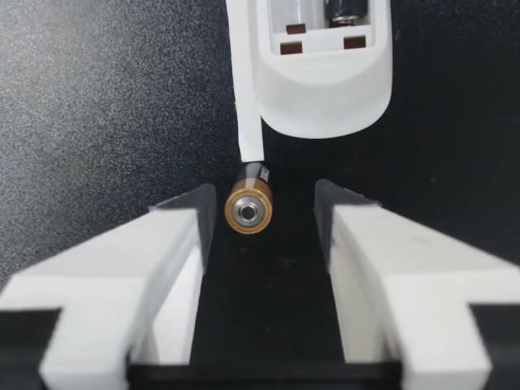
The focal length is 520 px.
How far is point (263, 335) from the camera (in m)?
0.21
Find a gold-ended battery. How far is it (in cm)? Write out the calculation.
Position in the image: (248, 210)
Endpoints: (227, 198), (271, 198)
Size in pixels = 271 - 227 = 44 px
Physical size ≈ 1.3 cm
Depth = focal length * physical size / size in pixels = 520 * 1.3 / 44 = 15.4 cm
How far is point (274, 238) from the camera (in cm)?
19.9
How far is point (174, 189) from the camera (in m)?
0.20
